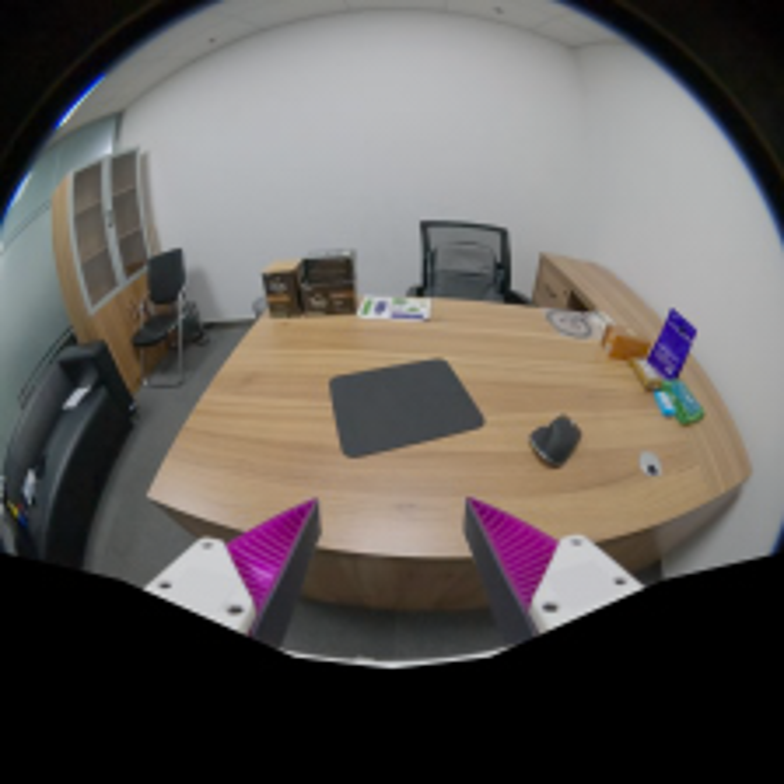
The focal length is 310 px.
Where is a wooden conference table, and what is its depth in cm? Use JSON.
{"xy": [281, 439], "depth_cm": 50.8}
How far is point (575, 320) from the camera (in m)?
0.84
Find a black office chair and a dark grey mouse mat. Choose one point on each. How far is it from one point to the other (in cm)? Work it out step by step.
Black office chair: at (463, 260), depth ≈ 118.7 cm
Dark grey mouse mat: at (407, 404), depth ≈ 57.1 cm
Offset in the image plane ≈ 63.3 cm
Depth offset = 118.7 - 57.1 = 61.6 cm
Straight-line distance = √(offset in the image plane² + depth offset²) = √(63.3² + 61.6²) = 88.3 cm
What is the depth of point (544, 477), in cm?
44.2
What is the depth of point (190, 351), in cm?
208.0
